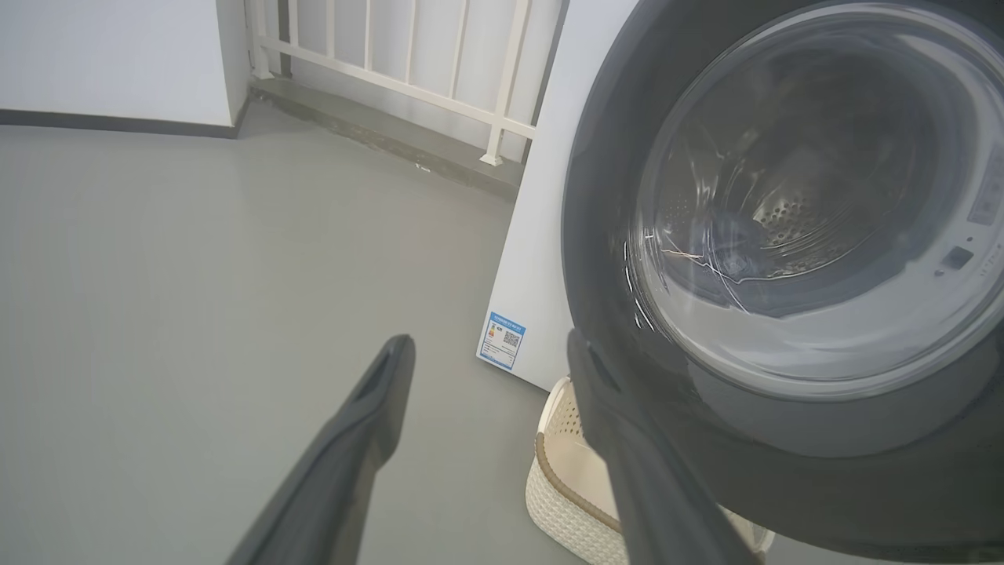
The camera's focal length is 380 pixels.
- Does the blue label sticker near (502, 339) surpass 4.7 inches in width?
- No
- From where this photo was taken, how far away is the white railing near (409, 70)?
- 1215 millimetres
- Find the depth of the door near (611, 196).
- 464 millimetres
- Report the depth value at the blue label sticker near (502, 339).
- 665 millimetres
